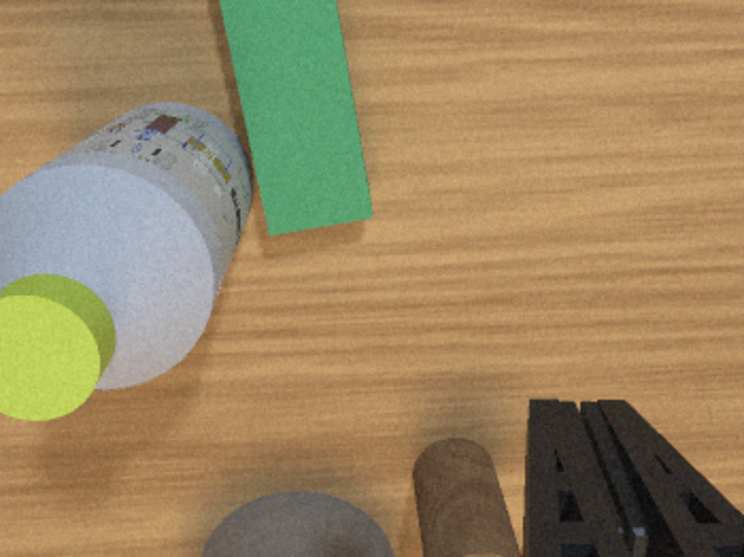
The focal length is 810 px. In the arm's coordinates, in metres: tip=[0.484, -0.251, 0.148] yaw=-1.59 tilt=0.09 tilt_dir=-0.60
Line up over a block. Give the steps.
Block: pixel (292, 73)
Spot straight below the gripper: (427, 132)
Gap right in the picture ≈ -0.051 m
Gap up in the picture ≈ 0.026 m
Picture right, in the arm's axes = (cos(yaw), sin(yaw)) = (cos(-1.59), sin(-1.59)) = (-0.019, -1.000)
Picture up, in the arm's axes = (-sin(yaw), cos(yaw)) = (1.000, -0.019)
Move = gap right × picture right + gap up × picture up = -0.051 × (-0.019, -1.000) + 0.026 × (1.000, -0.019) = (0.027, 0.051) m
Target = tip + move = (0.484, -0.251) + (0.027, 0.051) = (0.511, -0.200) m
Length of the move = √(0.027² + 0.051²) = 0.058 m
Lined up to begin with (within 0.02 m)? 0.058 ≥ 0.02, so no
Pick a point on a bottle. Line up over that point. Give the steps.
Bottle: pixel (105, 260)
Spot straight below the gripper: (427, 132)
Gap right in the picture ≈ -0.090 m
Gap up in the picture ≈ -0.007 m
Picture right, in the arm's axes = (cos(yaw), sin(yaw)) = (cos(-1.59), sin(-1.59)) = (-0.019, -1.000)
Picture up, in the arm's axes = (-sin(yaw), cos(yaw)) = (1.000, -0.019)
Move = gap right × picture right + gap up × picture up = -0.090 × (-0.019, -1.000) + (-0.007) × (1.000, -0.019) = (-0.005, 0.090) m
Target = tip + move = (0.484, -0.251) + (-0.005, 0.090) = (0.479, -0.161) m
Length of the move = √((-0.005)² + 0.090²) = 0.090 m
Lined up to begin with (within 0.02 m)? 0.090 ≥ 0.02, so no
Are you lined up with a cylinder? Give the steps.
Cylinder: pixel (464, 515)
Spot straight below the gripper: (427, 132)
Gap right in the picture ≈ 0.014 m
Gap up in the picture ≈ -0.137 m
Picture right, in the arm's axes = (cos(yaw), sin(yaw)) = (cos(-1.59), sin(-1.59)) = (-0.019, -1.000)
Picture up, in the arm's axes = (-sin(yaw), cos(yaw)) = (1.000, -0.019)
Move = gap right × picture right + gap up × picture up = 0.014 × (-0.019, -1.000) + (-0.137) × (1.000, -0.019) = (-0.137, -0.011) m
Target = tip + move = (0.484, -0.251) + (-0.137, -0.011) = (0.347, -0.262) m
Length of the move = √((-0.137)² + (-0.011)²) = 0.137 m
Lined up (within 0.02 m)? 0.137 ≥ 0.02, so no
